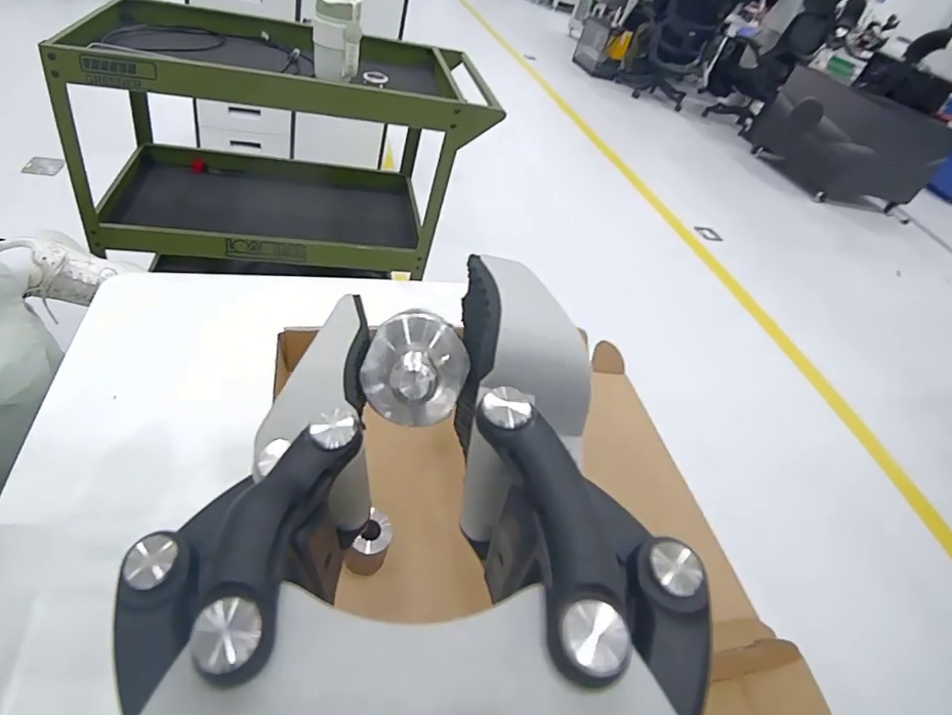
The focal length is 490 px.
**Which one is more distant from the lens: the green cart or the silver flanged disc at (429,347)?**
green cart

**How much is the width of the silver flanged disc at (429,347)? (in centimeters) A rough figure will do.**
2

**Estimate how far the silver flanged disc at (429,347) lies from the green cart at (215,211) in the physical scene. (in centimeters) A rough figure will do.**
107

